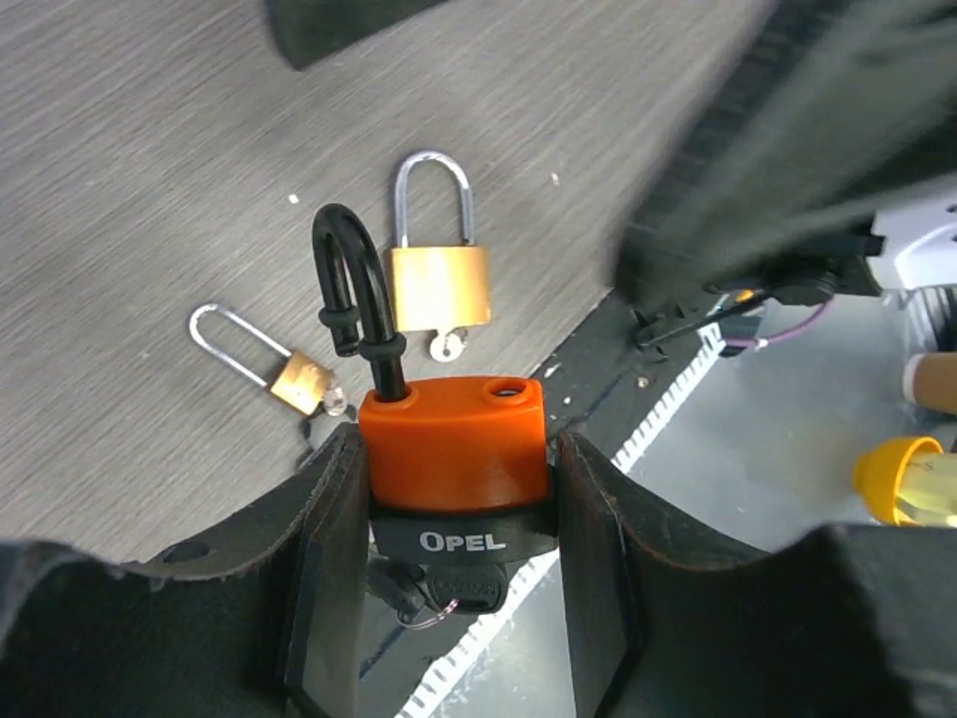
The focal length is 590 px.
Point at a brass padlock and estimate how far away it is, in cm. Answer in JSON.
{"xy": [304, 385], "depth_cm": 32.3}
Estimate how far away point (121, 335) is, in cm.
29.1
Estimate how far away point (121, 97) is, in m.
0.281
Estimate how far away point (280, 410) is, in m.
0.335
